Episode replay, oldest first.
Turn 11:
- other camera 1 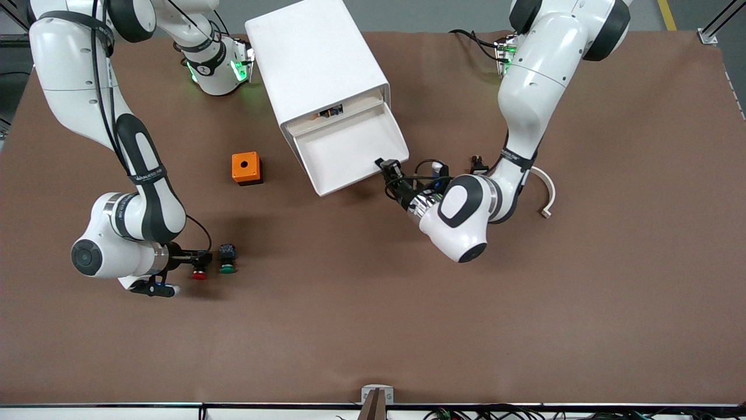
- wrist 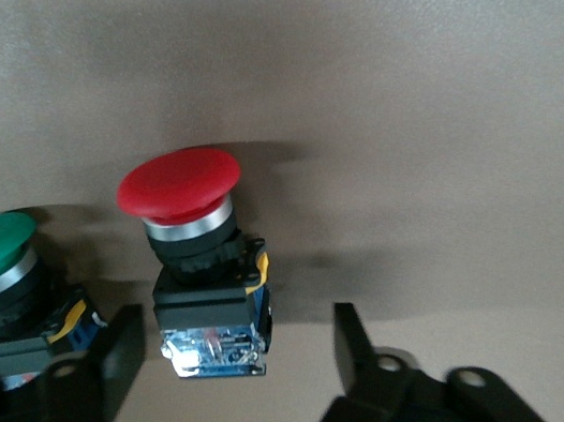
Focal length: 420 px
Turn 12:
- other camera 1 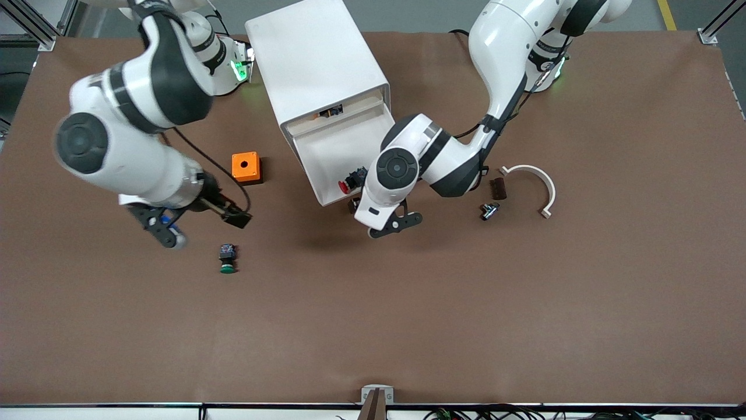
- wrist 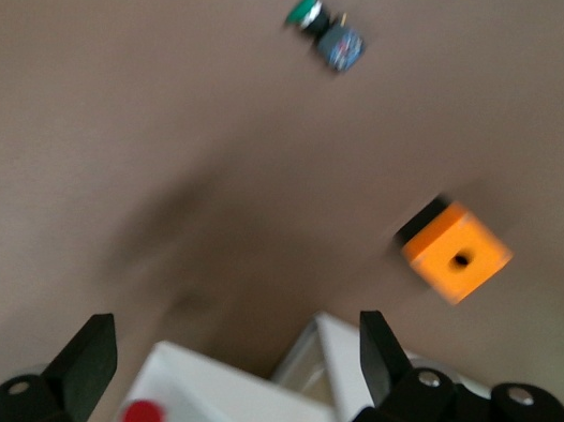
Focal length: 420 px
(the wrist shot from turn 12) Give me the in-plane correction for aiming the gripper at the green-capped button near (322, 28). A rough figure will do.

Slide 7cm to the right and 17cm up.

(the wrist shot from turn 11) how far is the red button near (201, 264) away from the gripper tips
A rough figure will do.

Roughly 4cm.

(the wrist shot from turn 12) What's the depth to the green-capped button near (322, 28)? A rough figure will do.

That's 41cm.

